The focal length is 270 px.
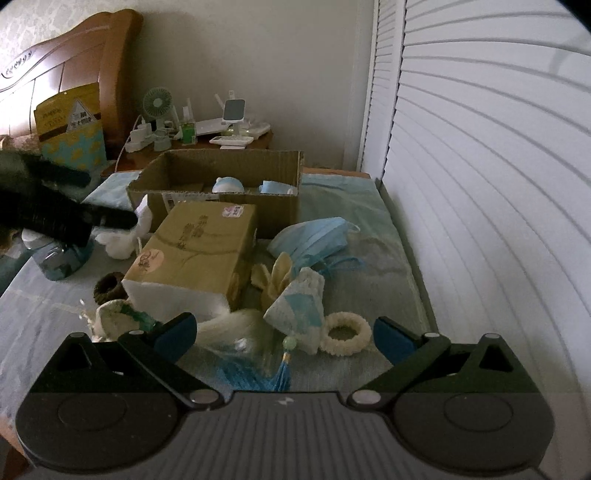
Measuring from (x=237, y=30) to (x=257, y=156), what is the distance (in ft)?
2.366

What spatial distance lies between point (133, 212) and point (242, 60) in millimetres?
896

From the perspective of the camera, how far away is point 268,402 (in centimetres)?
5.5

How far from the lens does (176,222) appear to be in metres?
0.261

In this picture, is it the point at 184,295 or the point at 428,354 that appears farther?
the point at 184,295

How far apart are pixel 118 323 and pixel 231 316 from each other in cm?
8.8

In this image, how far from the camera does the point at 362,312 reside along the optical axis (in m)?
0.252

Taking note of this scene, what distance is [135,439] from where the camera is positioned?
0.035 m

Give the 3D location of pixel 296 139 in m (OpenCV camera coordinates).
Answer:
(0.035, -0.431, 0.983)

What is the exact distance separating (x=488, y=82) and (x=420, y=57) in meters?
0.189

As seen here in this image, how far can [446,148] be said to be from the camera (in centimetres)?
25.1

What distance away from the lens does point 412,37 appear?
0.981 feet

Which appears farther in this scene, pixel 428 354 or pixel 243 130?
pixel 243 130

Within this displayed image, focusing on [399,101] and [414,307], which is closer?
[414,307]

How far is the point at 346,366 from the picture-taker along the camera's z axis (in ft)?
0.695

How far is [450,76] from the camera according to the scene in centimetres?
21.6

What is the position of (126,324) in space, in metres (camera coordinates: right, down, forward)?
(-0.119, 0.053, 0.176)
